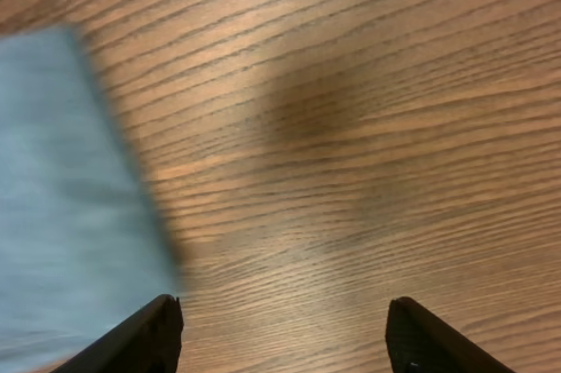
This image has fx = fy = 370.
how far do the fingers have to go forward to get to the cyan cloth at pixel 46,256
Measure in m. 0.138m
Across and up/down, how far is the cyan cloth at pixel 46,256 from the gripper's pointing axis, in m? left by 0.165m, then down by 0.084m
